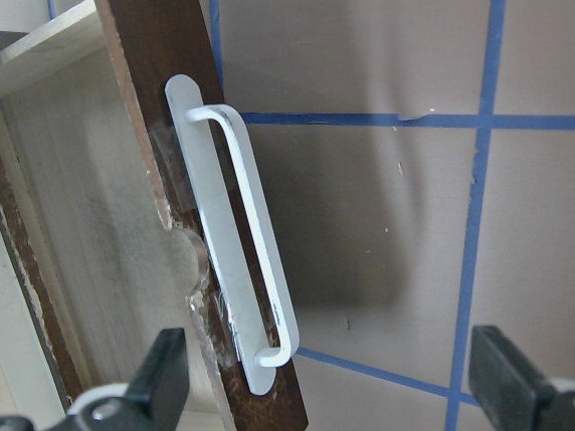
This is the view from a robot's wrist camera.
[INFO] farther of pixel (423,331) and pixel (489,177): pixel (423,331)
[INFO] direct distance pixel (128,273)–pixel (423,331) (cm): 25.5
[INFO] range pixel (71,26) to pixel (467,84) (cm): 26.2
